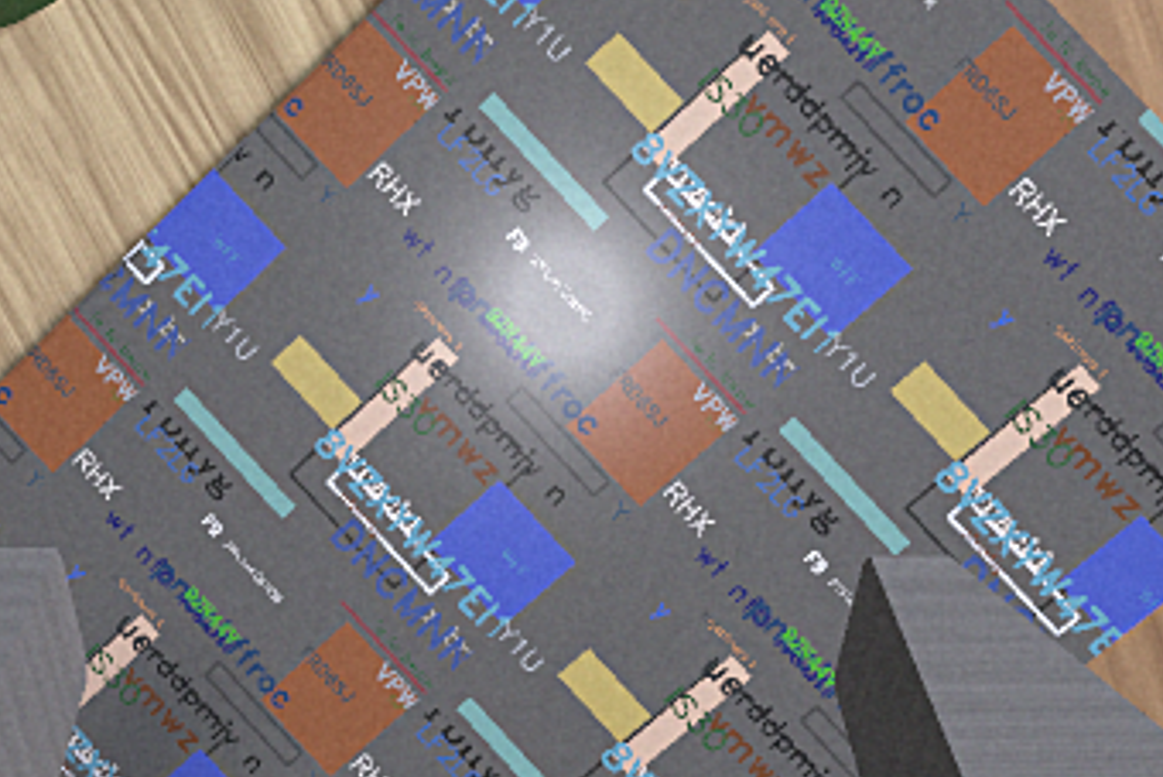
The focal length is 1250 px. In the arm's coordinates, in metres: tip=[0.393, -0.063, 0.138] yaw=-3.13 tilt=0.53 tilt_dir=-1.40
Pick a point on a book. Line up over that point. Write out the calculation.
Book: pixel (610, 415)
Where the gripper would land: (508, 460)
Error right in the picture ≈ 0.015 m
Error up in the picture ≈ 0.007 m
Picture right, in the arm's axes = (cos(yaw), sin(yaw)) = (cos(-3.13), sin(-3.13)) = (-1.000, -0.012)
Picture up, in the arm's axes = (-sin(yaw), cos(yaw)) = (0.012, -1.000)
Move = error right × picture right + error up × picture up = 0.015 × (-1.000, -0.012) + 0.007 × (0.012, -1.000) = (-0.015, -0.007) m
Goal = tip + move = (0.393, -0.063) + (-0.015, -0.007) = (0.378, -0.070) m
Length of the move = √((-0.015)² + (-0.007)²) = 0.017 m
Lined up already (within 0.02 m)? 0.017 < 0.02, so yes
